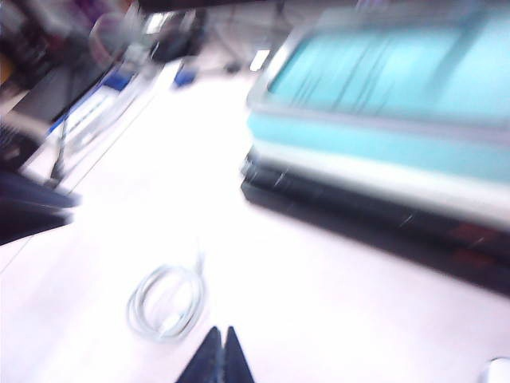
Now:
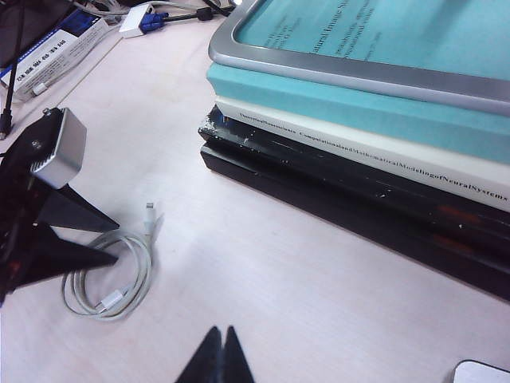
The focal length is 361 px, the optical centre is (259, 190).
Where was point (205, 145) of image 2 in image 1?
[245, 180]
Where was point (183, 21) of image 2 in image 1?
[214, 72]
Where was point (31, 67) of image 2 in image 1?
[80, 120]
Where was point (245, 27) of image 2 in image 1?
[277, 81]
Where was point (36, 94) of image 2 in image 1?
[83, 145]
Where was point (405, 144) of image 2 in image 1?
[422, 173]
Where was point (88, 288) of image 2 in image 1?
[147, 313]
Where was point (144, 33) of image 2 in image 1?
[179, 85]
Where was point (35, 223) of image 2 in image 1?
moved
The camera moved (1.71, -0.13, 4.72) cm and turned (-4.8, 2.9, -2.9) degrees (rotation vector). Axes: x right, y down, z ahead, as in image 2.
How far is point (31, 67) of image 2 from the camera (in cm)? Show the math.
In image 1: (80, 120)
Lens distortion: small
Corrected for the turn = (80, 120) rotated by (4.8, -2.9, 2.9) degrees = (57, 76)
Shift in x = 57 - 31 = 26 px
Pixels from centre = 57 - 259 = -202 px
Depth = (focal length * move right - pixels from centre * move ahead) / shift = (361 * 1.71 - (-202) * 4.72) / 26 = (617.31 - (-953.44)) / 26 = 1570.75 / 26 = 60.4 cm
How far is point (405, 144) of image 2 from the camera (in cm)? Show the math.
In image 1: (422, 173)
Lens distortion: small
Corrected for the turn = (422, 173) rotated by (4.8, -2.9, 2.9) degrees = (403, 151)
Shift in y = 151 - 144 = 7 px, too small to triangulate
Depth ≈ 23.2 cm
